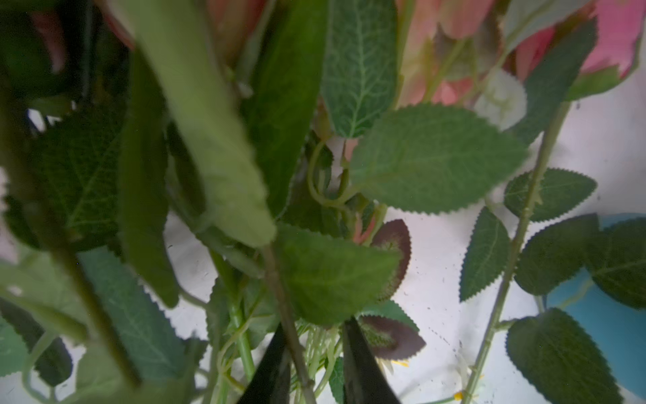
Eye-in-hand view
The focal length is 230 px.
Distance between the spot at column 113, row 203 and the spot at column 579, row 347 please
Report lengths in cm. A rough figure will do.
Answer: 17 cm
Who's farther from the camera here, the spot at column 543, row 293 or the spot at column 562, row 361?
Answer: The spot at column 543, row 293
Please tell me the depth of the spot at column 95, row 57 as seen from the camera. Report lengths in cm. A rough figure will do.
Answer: 7 cm
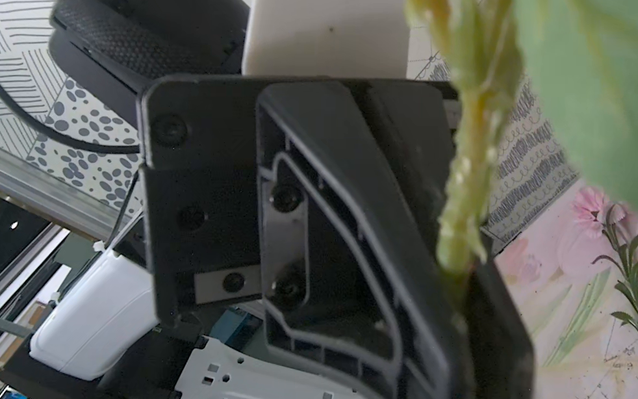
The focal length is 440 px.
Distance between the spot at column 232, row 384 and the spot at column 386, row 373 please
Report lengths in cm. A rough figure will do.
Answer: 41 cm
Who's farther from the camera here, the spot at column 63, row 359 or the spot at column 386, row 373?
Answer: The spot at column 63, row 359
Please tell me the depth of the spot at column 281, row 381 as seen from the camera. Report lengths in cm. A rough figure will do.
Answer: 46 cm
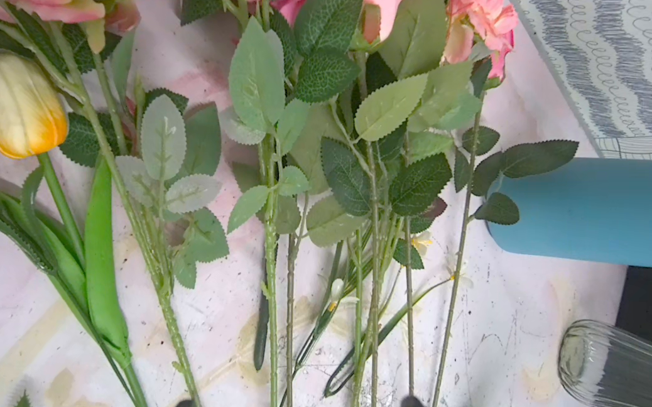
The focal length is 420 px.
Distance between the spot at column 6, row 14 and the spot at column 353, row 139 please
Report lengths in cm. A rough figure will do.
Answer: 19 cm
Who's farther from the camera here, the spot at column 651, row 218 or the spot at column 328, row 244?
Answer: The spot at column 651, row 218
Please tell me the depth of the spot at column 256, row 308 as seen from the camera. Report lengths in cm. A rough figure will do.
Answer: 30 cm
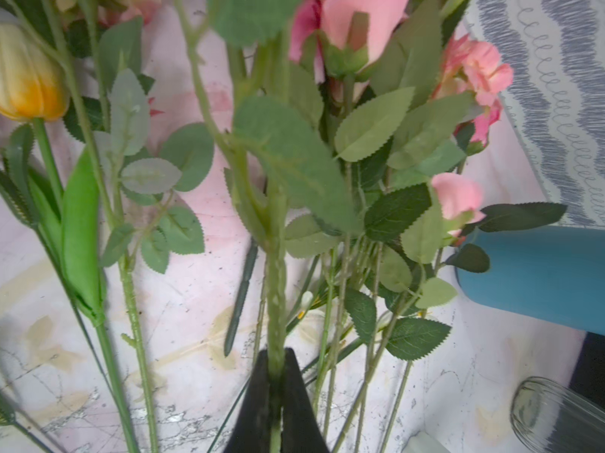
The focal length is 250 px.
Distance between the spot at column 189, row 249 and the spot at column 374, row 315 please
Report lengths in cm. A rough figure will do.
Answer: 15 cm
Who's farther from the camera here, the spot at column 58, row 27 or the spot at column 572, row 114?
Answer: The spot at column 572, row 114
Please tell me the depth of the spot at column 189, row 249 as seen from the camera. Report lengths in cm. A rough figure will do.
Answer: 18 cm
